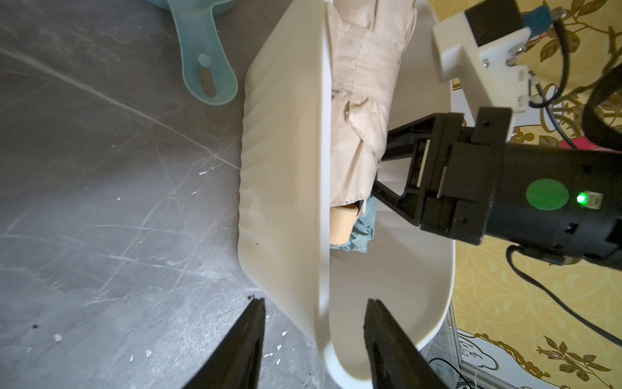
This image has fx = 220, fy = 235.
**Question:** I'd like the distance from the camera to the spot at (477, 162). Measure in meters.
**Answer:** Roughly 0.116 m

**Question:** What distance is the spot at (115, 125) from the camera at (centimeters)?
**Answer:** Roughly 15.1 cm

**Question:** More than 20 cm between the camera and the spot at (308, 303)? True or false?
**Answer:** False

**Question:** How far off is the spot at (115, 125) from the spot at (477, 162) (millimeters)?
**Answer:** Roughly 230 mm

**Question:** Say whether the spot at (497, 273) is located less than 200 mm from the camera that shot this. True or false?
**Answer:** False

